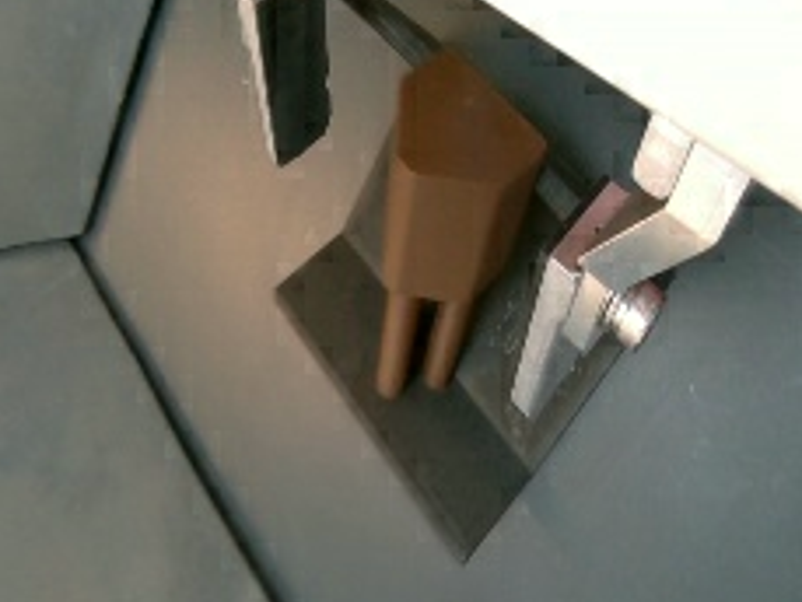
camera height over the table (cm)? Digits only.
22.1

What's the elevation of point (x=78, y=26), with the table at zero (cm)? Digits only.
2.9

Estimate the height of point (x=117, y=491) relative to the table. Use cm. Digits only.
3.7

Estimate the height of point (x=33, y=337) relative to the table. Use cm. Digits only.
3.7

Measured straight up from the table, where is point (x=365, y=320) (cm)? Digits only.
1.9

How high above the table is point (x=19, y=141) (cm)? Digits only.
3.8

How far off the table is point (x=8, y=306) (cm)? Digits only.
4.0

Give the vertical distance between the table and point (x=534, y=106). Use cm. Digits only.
0.0

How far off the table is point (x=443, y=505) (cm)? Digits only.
3.3

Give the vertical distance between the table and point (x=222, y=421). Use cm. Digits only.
0.0

